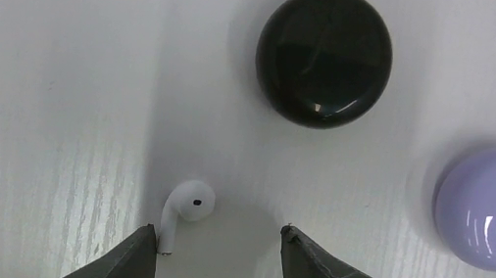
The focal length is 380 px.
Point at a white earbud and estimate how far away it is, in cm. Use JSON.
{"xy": [191, 199], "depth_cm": 15.0}
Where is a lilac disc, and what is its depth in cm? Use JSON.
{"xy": [485, 204], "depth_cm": 14.0}
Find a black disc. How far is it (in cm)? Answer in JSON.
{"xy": [324, 44], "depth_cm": 13.2}
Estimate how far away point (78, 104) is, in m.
0.143
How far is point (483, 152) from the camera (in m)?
0.151
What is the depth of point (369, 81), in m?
0.135
